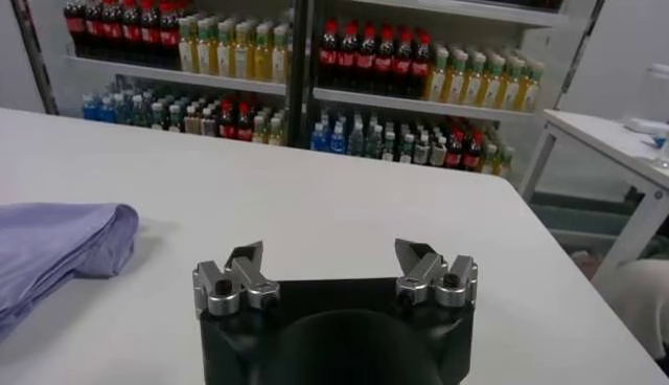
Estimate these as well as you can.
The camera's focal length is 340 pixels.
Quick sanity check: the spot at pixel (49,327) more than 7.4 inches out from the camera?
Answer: yes
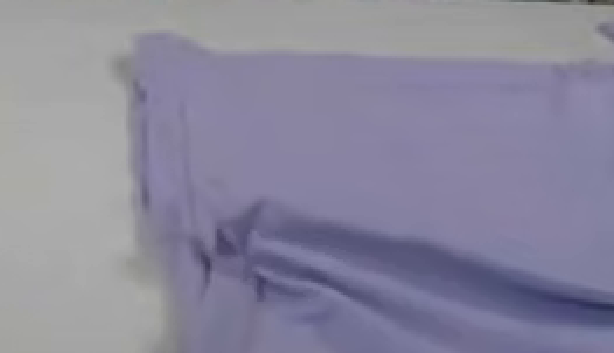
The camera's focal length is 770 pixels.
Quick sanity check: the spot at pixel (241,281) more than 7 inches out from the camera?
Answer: yes
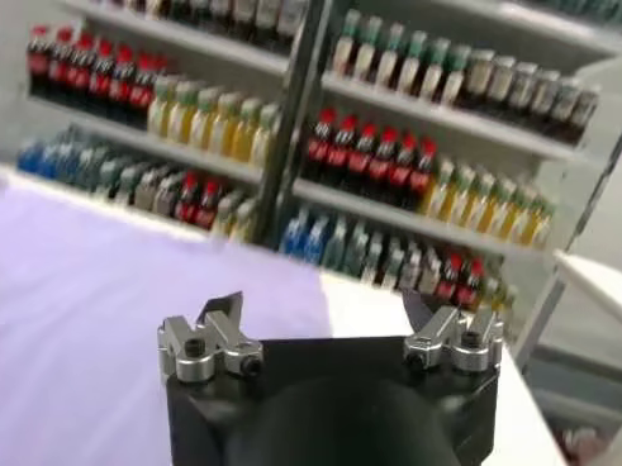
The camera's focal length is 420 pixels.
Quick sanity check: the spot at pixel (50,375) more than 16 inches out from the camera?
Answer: no
